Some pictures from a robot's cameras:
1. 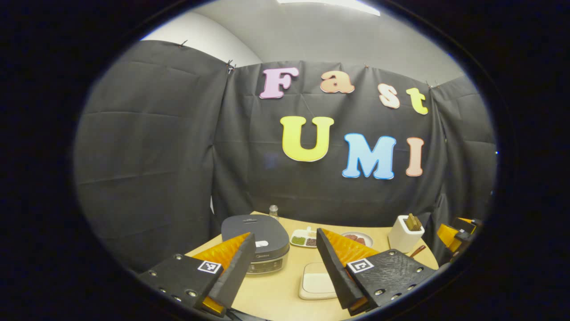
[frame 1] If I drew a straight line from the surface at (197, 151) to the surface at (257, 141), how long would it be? 47.3 cm
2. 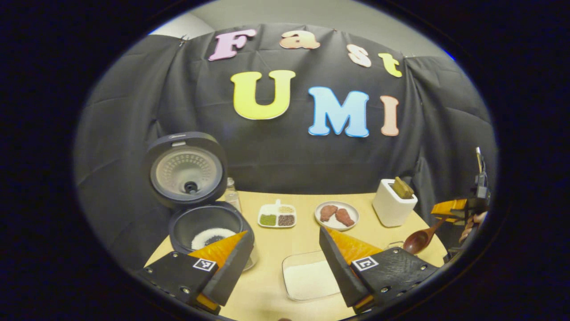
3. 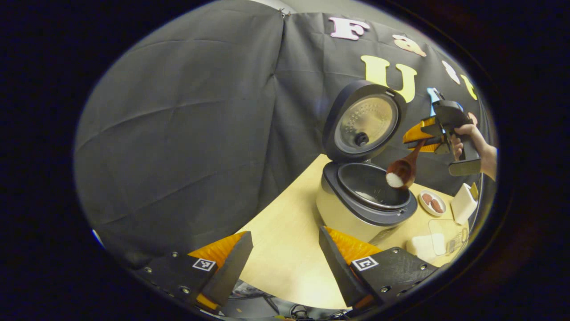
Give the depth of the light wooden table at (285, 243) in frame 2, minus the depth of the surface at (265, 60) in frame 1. -126.8 cm
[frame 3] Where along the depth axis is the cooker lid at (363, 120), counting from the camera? 33.2 cm
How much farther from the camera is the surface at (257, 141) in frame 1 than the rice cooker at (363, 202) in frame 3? 75.4 cm
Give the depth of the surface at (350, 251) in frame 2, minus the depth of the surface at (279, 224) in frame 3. -29.2 cm
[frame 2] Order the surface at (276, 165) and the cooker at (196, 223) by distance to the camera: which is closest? The cooker at (196, 223)
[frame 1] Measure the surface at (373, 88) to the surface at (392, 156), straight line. 58.9 cm
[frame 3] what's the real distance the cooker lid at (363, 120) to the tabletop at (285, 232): 40.9 cm
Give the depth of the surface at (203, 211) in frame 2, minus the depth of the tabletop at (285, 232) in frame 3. 5.6 cm
